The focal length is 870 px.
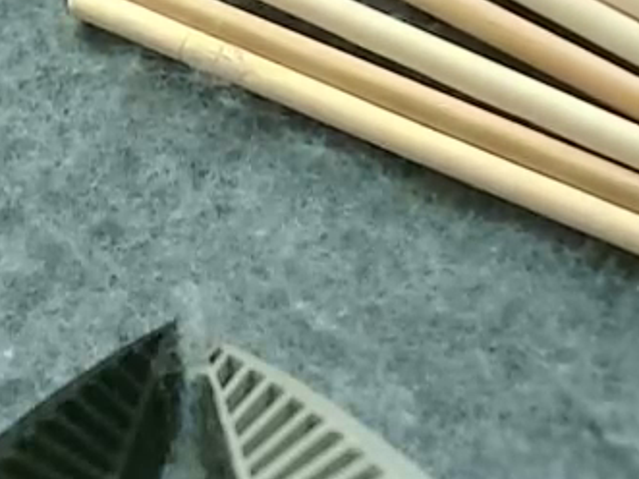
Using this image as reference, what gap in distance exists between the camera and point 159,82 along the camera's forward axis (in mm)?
138

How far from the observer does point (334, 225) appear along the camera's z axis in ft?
0.451

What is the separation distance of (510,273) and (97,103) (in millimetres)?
70

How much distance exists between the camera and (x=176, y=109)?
138 millimetres

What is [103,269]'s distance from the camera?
13.6 centimetres

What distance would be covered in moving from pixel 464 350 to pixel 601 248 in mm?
26

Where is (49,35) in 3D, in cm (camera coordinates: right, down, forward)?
(-4.4, -3.3, 13.8)

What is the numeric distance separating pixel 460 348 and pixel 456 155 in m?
0.029

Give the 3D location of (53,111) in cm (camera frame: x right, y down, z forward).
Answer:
(-4.3, -2.1, 13.8)

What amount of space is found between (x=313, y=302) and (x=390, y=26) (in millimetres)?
44

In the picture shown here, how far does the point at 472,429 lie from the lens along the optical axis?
0.136 meters

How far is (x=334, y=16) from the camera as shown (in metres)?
0.135

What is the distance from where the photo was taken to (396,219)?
137 mm

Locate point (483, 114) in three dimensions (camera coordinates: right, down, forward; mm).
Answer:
(25, -19, 134)

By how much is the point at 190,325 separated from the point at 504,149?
5.5cm

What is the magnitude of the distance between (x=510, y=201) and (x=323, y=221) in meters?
0.028

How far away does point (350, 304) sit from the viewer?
0.137 m

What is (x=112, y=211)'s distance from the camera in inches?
5.39
